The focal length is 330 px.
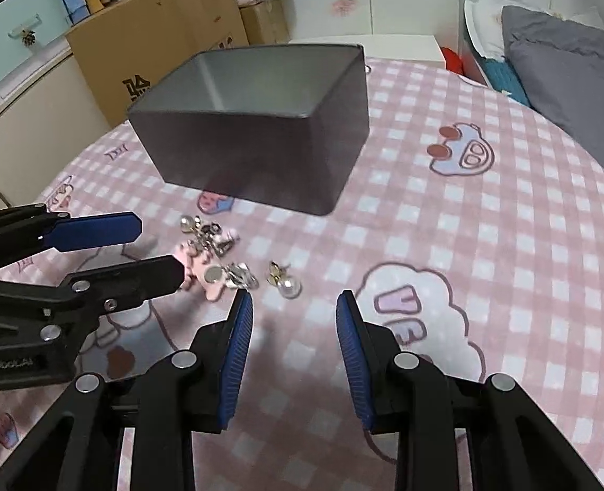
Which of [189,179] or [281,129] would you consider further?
[189,179]

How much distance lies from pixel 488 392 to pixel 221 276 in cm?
14.2

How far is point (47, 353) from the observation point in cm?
7.2

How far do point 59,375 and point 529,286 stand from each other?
0.664 feet

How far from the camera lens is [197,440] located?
0.124m

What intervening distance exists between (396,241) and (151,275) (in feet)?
0.401

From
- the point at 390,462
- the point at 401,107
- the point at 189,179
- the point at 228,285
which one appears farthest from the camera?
the point at 401,107

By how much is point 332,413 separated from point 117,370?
4.49 inches

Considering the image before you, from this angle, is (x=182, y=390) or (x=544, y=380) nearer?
(x=182, y=390)

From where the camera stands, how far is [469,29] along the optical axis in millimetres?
868

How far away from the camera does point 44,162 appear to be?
0.727m

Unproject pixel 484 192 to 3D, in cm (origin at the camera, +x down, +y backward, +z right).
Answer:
(-3.1, -17.9, 11.3)

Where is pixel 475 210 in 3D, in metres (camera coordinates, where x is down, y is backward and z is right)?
(-0.019, -0.172, 0.102)

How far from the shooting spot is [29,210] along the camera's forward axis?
0.140 meters

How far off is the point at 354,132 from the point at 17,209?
0.215 meters

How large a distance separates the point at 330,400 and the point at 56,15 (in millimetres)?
1272

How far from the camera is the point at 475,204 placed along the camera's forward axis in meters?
0.174

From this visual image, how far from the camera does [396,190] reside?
191mm

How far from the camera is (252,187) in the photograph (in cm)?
19.5

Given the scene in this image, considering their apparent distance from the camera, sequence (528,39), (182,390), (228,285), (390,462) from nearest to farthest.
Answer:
(182,390)
(390,462)
(228,285)
(528,39)

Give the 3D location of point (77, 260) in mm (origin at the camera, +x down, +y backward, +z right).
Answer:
(15, -203, -167)

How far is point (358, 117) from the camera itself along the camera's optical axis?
0.645ft

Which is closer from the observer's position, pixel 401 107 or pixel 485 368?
pixel 485 368
